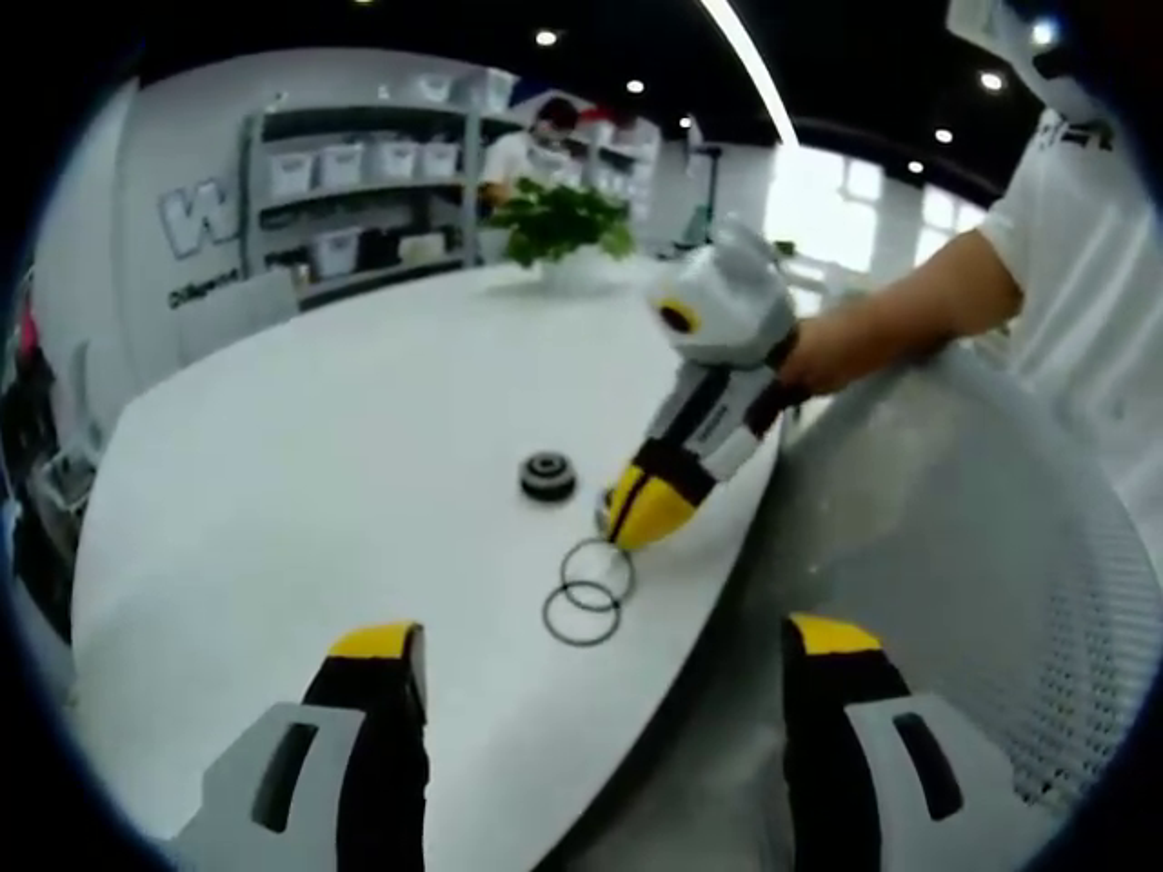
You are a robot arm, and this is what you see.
Image question: is the potted plant up or down from the metal wheel?
A) up
B) down
A
What is the depth of the metal wheel relative to the potted plant, as seen from the camera: farther or closer?
A) closer
B) farther
A
Fingers open to 7 cm. Is the metal wheel too wide for them?
A) Yes
B) No
B
